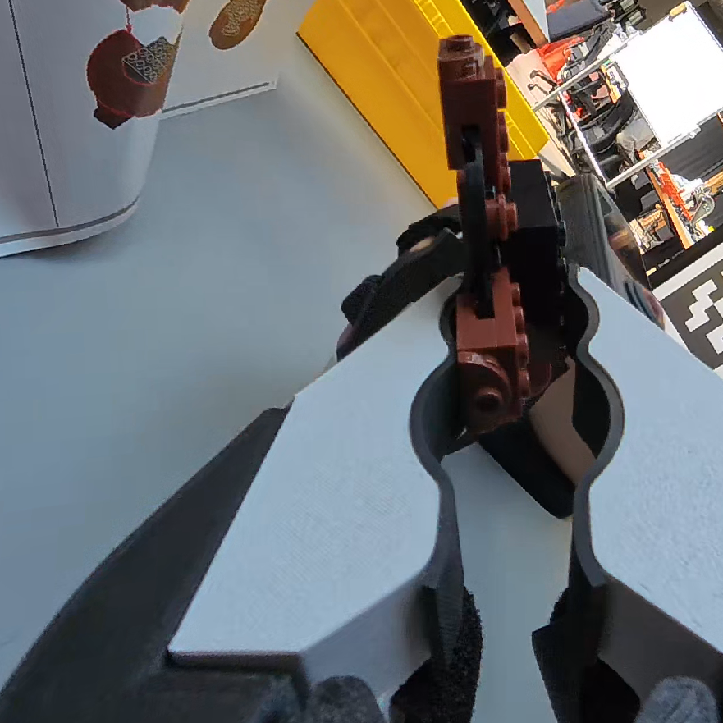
So which is further, the point at (66,589) or the point at (703,648)?
point at (66,589)
Please tell me the depth of the point at (365,534) as seen from the camera. In cm, please. Leave out the unit.
7.9
How far away does the point at (306,418) sit from the point where this was shot, in cm? Leave out the unit.
9.8
What's the camera's distance to the point at (301,721), in cm? Leave out the unit.
6.8
